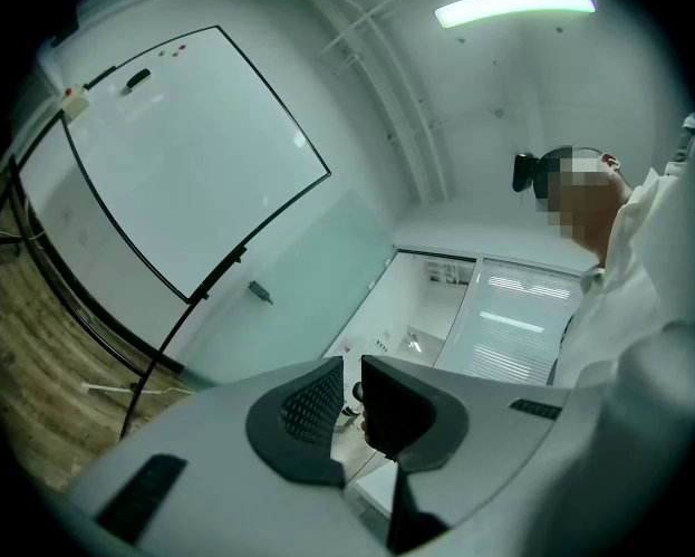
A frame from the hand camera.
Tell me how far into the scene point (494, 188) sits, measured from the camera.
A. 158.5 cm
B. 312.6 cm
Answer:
A
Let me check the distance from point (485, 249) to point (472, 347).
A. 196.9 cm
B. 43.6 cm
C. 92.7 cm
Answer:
C
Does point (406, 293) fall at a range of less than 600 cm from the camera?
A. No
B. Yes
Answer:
B
